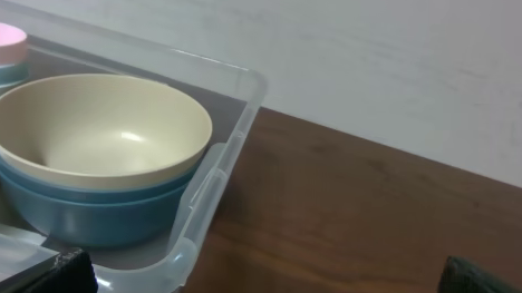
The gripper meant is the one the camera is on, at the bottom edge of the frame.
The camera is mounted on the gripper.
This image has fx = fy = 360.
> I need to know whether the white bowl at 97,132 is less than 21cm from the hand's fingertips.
no
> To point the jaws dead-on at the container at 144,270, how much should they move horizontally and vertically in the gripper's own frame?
left: 4.3cm, down: 2.4cm
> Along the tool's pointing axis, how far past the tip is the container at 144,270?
3.1cm
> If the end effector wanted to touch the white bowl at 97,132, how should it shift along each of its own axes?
left: 16.6cm, down: 6.1cm, forward: 26.4cm
